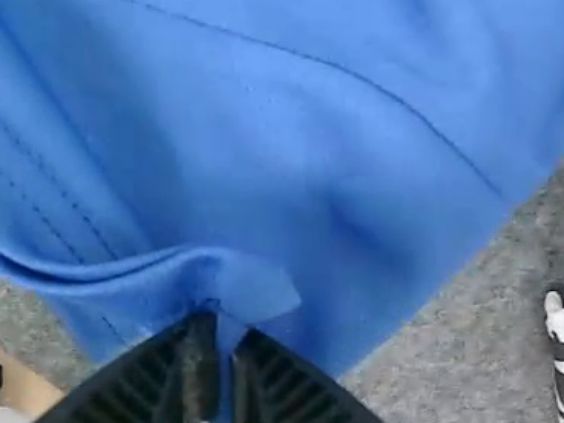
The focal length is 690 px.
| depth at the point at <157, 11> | 169 mm |
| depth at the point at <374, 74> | 177 mm |
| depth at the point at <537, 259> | 221 mm |
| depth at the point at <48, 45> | 169 mm |
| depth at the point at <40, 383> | 225 mm |
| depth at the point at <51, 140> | 171 mm |
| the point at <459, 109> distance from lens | 180 mm |
